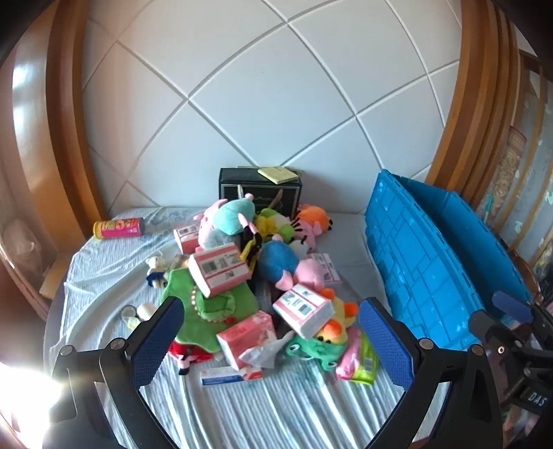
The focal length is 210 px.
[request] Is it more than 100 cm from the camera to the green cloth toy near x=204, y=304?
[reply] no
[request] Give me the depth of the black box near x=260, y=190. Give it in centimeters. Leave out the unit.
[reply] 70.1
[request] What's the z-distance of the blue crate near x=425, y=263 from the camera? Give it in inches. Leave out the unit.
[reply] 15.3
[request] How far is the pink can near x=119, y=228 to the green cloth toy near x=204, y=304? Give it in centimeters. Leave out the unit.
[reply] 48.7
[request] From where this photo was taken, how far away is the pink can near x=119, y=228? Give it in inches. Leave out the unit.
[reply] 24.5
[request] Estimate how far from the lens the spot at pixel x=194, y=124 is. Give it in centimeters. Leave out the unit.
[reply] 63.9
